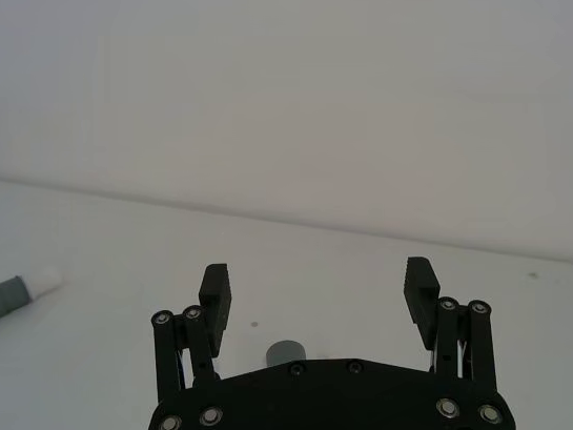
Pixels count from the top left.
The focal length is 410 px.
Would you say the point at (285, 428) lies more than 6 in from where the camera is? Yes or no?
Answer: no
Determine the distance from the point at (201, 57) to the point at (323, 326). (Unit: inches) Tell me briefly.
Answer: The estimated distance from the point at (323, 326) to the point at (201, 57) is 11.0 in.
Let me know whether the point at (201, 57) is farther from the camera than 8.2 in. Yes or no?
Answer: yes
